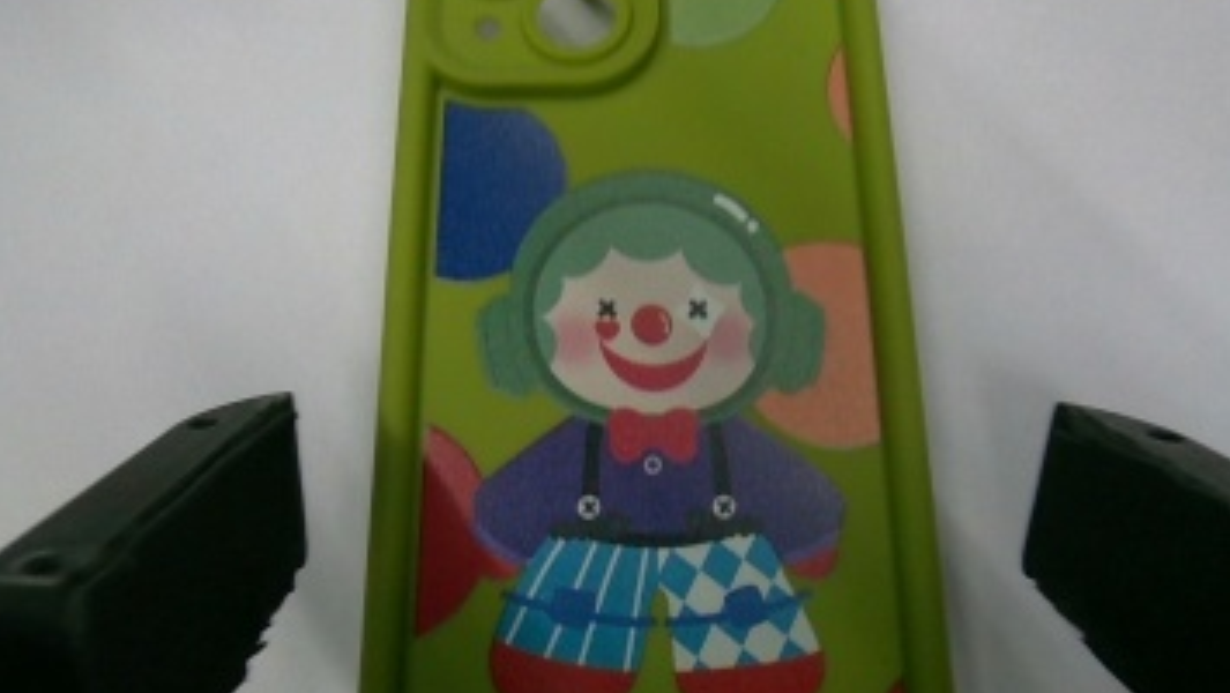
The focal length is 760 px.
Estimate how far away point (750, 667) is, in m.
0.094
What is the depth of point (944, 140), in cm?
12.3
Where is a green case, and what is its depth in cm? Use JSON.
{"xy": [653, 601], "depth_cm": 9.6}
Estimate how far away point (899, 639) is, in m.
0.094
